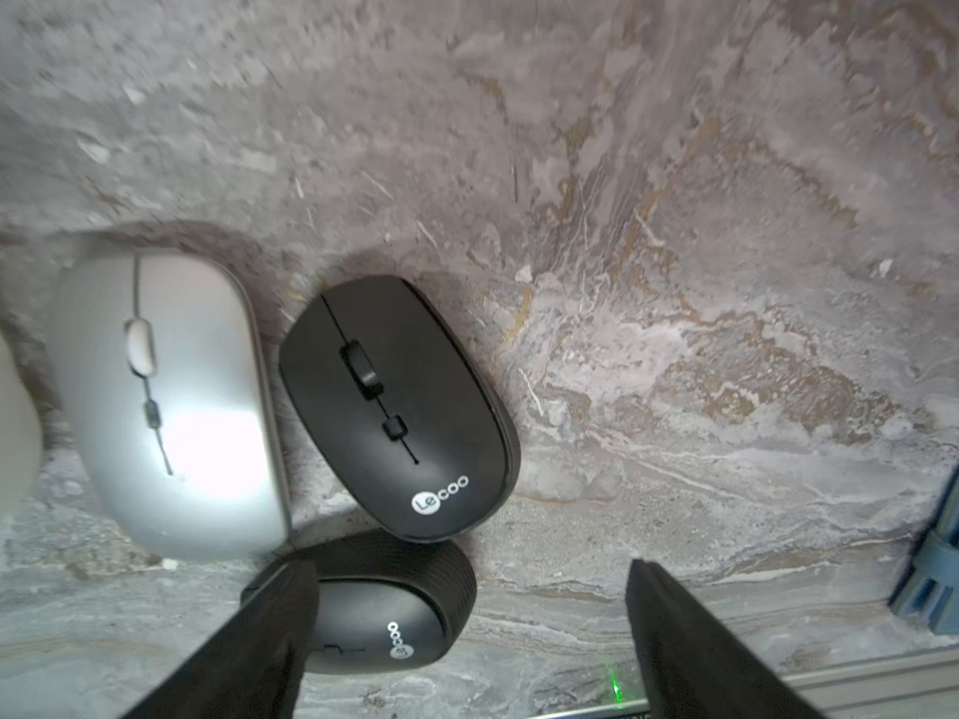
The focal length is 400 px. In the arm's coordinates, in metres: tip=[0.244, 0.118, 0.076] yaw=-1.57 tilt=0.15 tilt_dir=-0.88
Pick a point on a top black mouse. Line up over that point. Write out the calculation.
Top black mouse: at (408, 423)
Going straight down, the gripper lands at: (463, 473)
Error right in the picture ≈ -0.017 m
Error up in the picture ≈ 0.018 m
Picture right, in the arm's axes = (cos(yaw), sin(yaw)) = (cos(-1.57), sin(-1.57)) = (0.001, -1.000)
Picture up, in the arm's axes = (-sin(yaw), cos(yaw)) = (1.000, 0.001)
Move = error right × picture right + error up × picture up = -0.017 × (0.001, -1.000) + 0.018 × (1.000, 0.001) = (0.018, 0.017) m
Goal = tip + move = (0.244, 0.118) + (0.018, 0.017) = (0.262, 0.135) m
Distance to move = √(0.018² + 0.017²) = 0.025 m
Lined up to begin with (within 0.02 m)? 0.025 ≥ 0.02, so no
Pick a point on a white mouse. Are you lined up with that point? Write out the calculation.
White mouse: at (156, 358)
Going straight down, the gripper lands at: (463, 473)
Error right in the picture ≈ -0.087 m
Error up in the picture ≈ 0.039 m
Picture right, in the arm's axes = (cos(yaw), sin(yaw)) = (cos(-1.57), sin(-1.57)) = (0.001, -1.000)
Picture up, in the arm's axes = (-sin(yaw), cos(yaw)) = (1.000, 0.001)
Move = error right × picture right + error up × picture up = -0.087 × (0.001, -1.000) + 0.039 × (1.000, 0.001) = (0.039, 0.087) m
Goal = tip + move = (0.244, 0.118) + (0.039, 0.087) = (0.283, 0.205) m
Distance to move = √(0.039² + 0.087²) = 0.095 m
Lined up (within 0.02 m)? 0.095 ≥ 0.02, so no
